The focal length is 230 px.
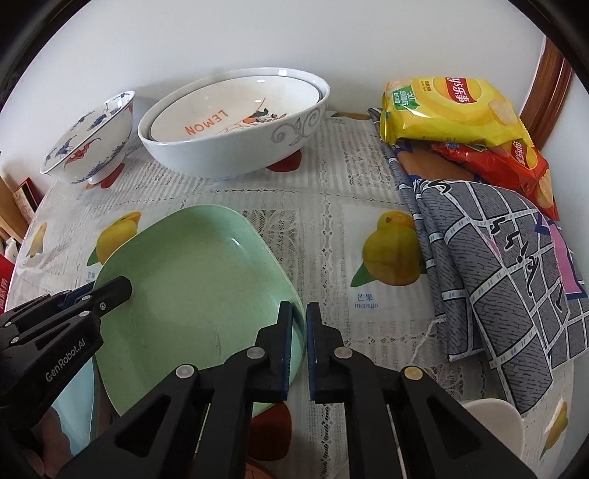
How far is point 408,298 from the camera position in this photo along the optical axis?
5.89 inches

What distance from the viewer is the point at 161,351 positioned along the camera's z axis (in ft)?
0.411

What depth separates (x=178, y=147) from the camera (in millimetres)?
135

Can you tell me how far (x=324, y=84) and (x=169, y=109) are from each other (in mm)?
178

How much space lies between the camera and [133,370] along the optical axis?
0.115 m

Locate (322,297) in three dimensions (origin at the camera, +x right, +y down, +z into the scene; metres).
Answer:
(0.016, 0.031, 0.150)

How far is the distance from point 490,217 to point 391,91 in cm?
17.6

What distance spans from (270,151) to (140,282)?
145mm

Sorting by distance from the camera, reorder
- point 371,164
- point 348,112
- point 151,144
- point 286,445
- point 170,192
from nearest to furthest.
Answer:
1. point 286,445
2. point 151,144
3. point 170,192
4. point 371,164
5. point 348,112

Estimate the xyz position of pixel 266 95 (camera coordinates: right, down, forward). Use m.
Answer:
(-0.042, -0.199, 0.238)

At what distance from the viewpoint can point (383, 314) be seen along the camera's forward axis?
14.4 cm

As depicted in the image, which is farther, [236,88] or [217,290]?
[236,88]

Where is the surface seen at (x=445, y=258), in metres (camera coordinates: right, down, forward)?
(0.101, 0.004, 0.133)

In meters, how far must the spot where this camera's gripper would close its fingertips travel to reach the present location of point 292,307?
0.009

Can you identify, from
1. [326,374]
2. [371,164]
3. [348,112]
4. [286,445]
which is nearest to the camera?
[326,374]

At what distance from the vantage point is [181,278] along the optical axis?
0.150 m

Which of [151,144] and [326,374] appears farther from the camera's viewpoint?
[151,144]

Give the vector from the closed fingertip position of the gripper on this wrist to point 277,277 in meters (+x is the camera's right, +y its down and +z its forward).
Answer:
(-0.015, -0.021, 0.008)

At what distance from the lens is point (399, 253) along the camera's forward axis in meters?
0.164

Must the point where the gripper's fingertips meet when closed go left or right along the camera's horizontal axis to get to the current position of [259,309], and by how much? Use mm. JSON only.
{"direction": "left", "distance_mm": 27}

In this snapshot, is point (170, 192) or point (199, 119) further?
point (199, 119)

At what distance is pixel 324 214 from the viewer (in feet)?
0.594

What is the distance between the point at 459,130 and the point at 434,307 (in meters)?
0.182

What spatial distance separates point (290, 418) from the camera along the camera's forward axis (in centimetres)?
11.1

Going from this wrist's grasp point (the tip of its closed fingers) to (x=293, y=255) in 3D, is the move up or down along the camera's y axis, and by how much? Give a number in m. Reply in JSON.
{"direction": "up", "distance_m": 0.033}

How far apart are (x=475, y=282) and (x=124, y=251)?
0.240 m

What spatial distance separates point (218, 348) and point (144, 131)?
204 mm
